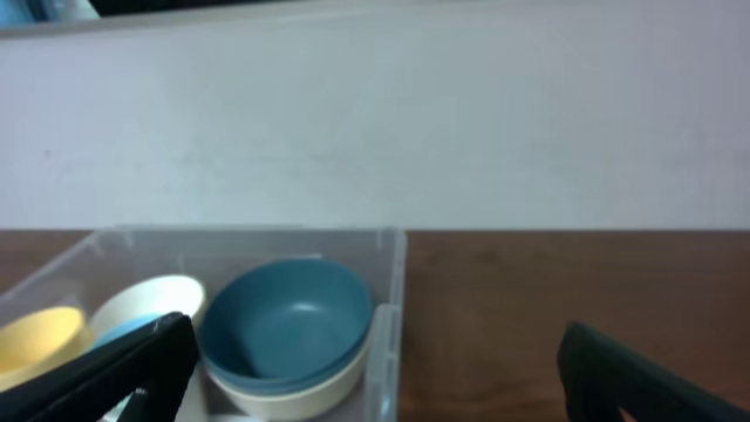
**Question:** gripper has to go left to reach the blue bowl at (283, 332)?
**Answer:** Yes.

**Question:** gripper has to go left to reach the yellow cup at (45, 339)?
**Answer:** Yes.

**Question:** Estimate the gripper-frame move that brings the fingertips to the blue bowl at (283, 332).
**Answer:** Using the gripper's own axes, the move from the fingertips to the blue bowl at (283, 332) is 0.103 metres to the left, 0.237 metres down and 0.265 metres forward.

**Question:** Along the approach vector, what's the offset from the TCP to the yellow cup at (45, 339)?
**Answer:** Around 0.177 metres to go.

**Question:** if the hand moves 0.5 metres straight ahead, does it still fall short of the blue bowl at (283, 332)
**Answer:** No.

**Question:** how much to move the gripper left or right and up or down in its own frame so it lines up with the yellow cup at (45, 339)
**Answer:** Move 0.285 metres to the left and 0.167 metres down.

